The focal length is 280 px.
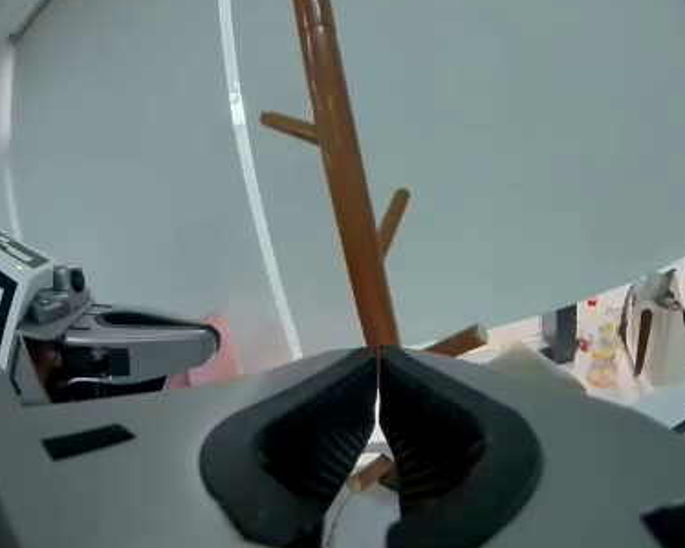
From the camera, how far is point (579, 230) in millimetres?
601

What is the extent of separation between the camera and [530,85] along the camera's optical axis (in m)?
0.499

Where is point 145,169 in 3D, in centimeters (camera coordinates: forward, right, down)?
(79.2, -66.6, -31.2)

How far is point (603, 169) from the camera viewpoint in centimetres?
52.8

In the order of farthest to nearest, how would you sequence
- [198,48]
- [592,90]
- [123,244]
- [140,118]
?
[123,244] > [140,118] > [198,48] > [592,90]

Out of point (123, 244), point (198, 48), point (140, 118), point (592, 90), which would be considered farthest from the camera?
point (123, 244)

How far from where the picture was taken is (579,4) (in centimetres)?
36.8

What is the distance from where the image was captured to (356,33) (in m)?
0.539

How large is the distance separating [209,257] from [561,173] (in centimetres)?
104.1

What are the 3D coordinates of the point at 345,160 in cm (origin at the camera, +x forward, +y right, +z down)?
(20.3, 0.1, -8.8)

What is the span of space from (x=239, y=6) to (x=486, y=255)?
101.4 cm

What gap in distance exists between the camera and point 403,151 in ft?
2.049

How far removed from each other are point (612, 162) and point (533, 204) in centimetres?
28.7

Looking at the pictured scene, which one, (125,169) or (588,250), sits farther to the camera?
(125,169)

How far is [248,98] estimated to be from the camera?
650 millimetres

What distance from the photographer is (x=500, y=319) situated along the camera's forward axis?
0.729 metres

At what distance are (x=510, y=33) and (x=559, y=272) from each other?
675 millimetres

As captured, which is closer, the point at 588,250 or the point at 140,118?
the point at 588,250

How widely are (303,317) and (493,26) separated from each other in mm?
971

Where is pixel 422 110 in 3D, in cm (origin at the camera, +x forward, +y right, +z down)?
(58.1, 19.2, -39.6)

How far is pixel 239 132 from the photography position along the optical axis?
0.689 metres

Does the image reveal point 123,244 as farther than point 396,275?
Yes

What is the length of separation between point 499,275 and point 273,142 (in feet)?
2.330
